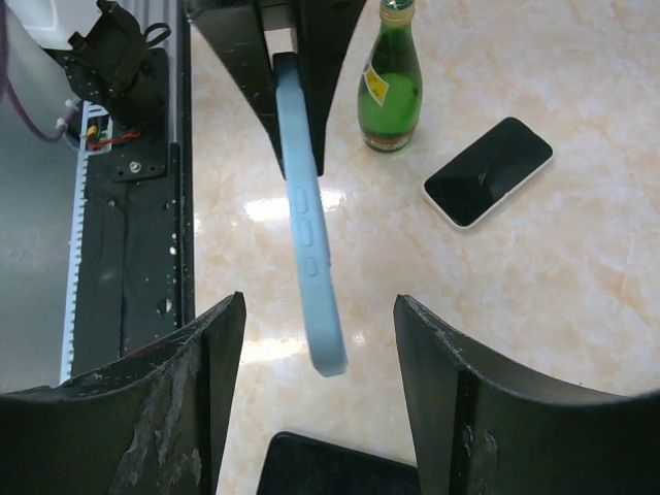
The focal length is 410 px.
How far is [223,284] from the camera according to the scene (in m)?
0.451

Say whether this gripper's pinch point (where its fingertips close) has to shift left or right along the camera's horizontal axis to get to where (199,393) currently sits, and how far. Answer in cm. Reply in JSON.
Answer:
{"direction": "left", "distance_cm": 2.9}

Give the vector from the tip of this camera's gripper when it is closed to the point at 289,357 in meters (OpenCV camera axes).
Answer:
(-0.039, 0.091, 0.272)

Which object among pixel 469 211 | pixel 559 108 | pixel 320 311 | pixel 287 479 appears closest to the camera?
pixel 320 311

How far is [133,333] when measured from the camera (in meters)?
0.438

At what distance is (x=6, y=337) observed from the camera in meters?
0.446

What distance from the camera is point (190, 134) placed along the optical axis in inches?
20.44

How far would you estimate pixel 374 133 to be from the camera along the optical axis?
444mm

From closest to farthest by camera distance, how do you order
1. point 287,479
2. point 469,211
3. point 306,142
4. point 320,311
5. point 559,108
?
point 320,311
point 306,142
point 287,479
point 469,211
point 559,108

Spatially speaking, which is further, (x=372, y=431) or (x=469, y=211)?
(x=469, y=211)

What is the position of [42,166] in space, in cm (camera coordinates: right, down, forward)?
(-36.9, -10.9, 51.4)

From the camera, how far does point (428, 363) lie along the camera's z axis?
0.329 ft

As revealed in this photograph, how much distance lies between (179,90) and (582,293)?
21.37 inches

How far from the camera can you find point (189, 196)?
49.3cm

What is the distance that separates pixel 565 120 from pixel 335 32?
0.434m

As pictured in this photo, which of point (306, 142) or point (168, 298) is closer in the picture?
point (306, 142)

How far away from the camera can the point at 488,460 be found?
0.211ft

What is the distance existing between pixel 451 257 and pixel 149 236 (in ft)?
1.137

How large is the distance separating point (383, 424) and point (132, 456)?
36.6 centimetres

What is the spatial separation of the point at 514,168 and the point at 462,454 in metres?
0.437

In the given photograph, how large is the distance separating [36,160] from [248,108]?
11.10 inches

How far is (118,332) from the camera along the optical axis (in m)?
0.437

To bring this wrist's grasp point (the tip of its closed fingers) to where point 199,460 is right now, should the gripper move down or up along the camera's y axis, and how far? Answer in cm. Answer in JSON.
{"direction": "down", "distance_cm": 3.1}

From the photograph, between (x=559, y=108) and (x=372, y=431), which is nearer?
(x=372, y=431)

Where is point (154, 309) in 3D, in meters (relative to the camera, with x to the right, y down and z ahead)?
(-0.194, 0.065, 0.446)

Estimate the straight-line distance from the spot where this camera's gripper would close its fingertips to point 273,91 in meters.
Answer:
0.099

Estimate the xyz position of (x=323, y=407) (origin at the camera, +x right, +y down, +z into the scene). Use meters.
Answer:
(-0.007, 0.157, 0.404)
